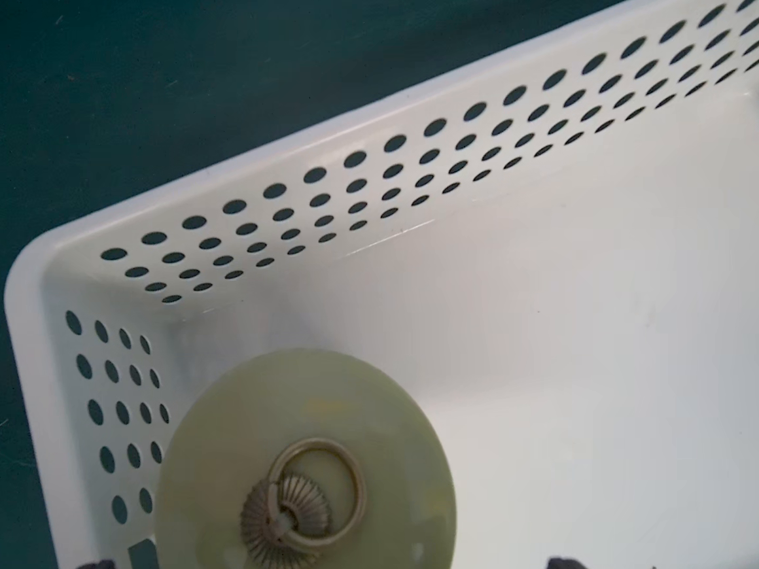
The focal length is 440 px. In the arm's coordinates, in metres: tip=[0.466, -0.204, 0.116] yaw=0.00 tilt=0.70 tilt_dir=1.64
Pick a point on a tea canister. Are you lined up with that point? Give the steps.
Tea canister: pixel (305, 505)
Going straight down, the gripper lands at: (335, 560)
Offset right in the image ≈ -0.007 m
Offset up in the image ≈ 0.011 m
Image right, in the arm's axes = (cos(yaw), sin(yaw)) = (cos(0.00), sin(0.00)) = (1.000, 0.000)
Image up, in the arm's axes = (-sin(yaw), cos(yaw)) = (0.000, 1.000)
Move = offset right * image right + offset up * image up = -0.007 * (1.000, 0.000) + 0.011 * (0.000, 1.000) = (-0.007, 0.011) m
Goal = tip + move = (0.466, -0.204) + (-0.007, 0.011) = (0.459, -0.193) m
Distance to move = sqrt((-0.007)^2 + 0.011^2) = 0.013 m
Lined up (within 0.02 m)? 0.013 < 0.02, so yes
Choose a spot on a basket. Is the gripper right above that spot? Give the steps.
Basket: pixel (394, 165)
Going straight down, the gripper lands at: (335, 560)
Offset right in the image ≈ 0.020 m
Offset up in the image ≈ 0.115 m
Image right, in the arm's axes = (cos(yaw), sin(yaw)) = (cos(0.00), sin(0.00)) = (1.000, 0.000)
Image up, in the arm's axes = (-sin(yaw), cos(yaw)) = (0.000, 1.000)
Move = offset right * image right + offset up * image up = 0.020 * (1.000, 0.000) + 0.115 * (0.000, 1.000) = (0.020, 0.115) m
Goal = tip + move = (0.466, -0.204) + (0.020, 0.115) = (0.486, -0.089) m
Distance to move = sqrt(0.020^2 + 0.115^2) = 0.117 m
Lined up (within 0.02 m)? 0.117 >= 0.02, so no
